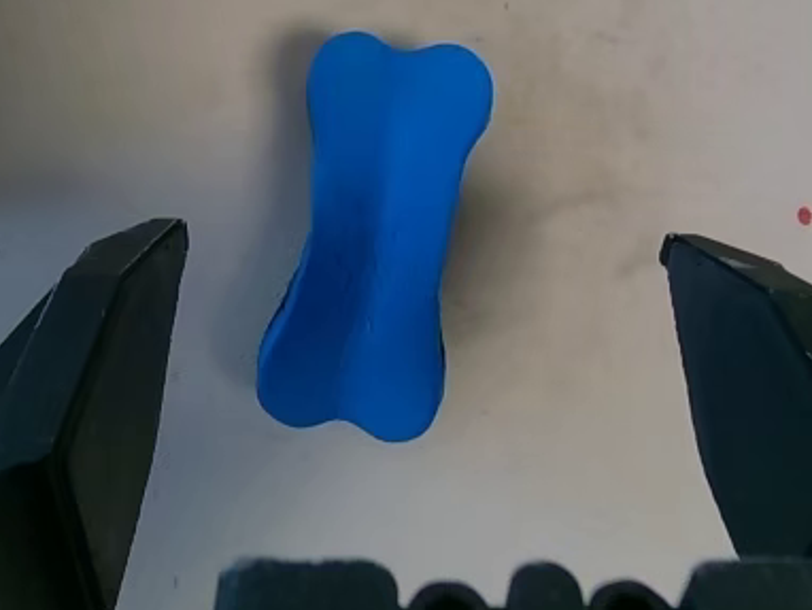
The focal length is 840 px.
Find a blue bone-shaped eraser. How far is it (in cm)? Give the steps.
Location: (375, 234)
Edge pixels: (342, 420), (407, 49)
Apparent size = √((407 − 342)² + (420 − 49)²) = 377 px
Actual size ≈ 6.7 cm
Distance from the camera = focal length × actual size / apparent size = 840 × 6.7 / 377 = 14.9 cm
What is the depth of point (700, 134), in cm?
17.1
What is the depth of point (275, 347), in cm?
15.0
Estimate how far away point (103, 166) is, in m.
0.166
